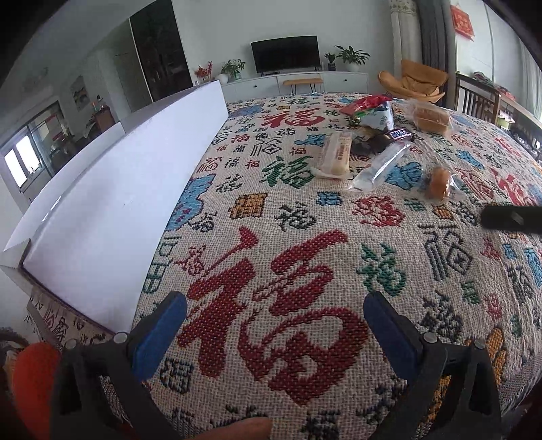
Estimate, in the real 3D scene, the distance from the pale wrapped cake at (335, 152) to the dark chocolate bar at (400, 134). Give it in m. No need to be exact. Best guess: 0.12 m.
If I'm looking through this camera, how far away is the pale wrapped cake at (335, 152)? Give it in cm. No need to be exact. 21 cm.
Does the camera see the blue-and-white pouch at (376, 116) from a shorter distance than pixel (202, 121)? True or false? true
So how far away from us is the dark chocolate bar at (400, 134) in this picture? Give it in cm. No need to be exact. About 23 cm from the camera.
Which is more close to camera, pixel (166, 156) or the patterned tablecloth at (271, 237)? The patterned tablecloth at (271, 237) is nearer.
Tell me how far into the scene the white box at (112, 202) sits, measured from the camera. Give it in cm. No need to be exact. Roughly 12 cm from the viewpoint.
